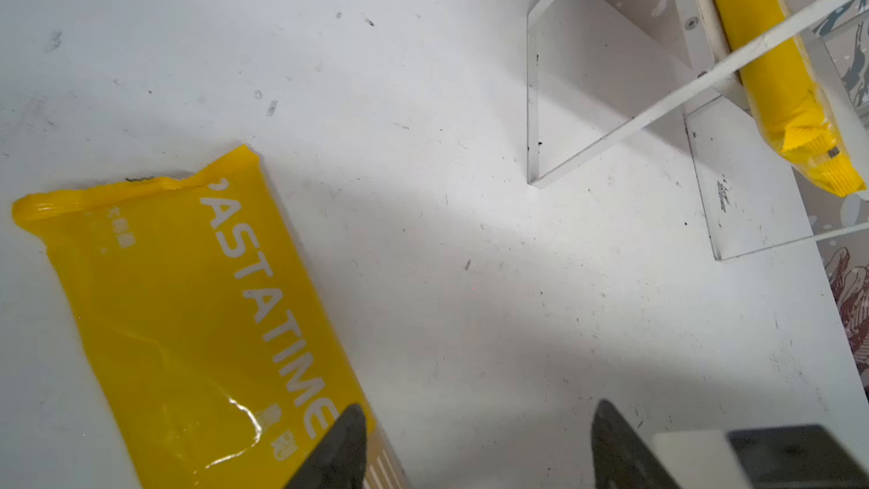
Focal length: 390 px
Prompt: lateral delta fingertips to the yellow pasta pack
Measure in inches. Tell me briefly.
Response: Estimate: 4.7 inches to the left.

